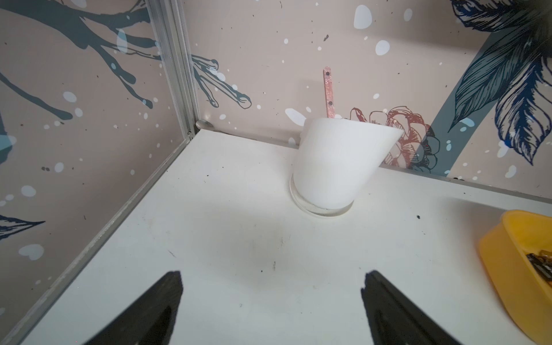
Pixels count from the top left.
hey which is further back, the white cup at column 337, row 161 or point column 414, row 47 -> I think point column 414, row 47.
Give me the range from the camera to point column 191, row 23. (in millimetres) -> Approximately 399 mm.
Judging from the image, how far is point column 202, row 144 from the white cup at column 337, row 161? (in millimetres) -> The distance is about 310 mm.
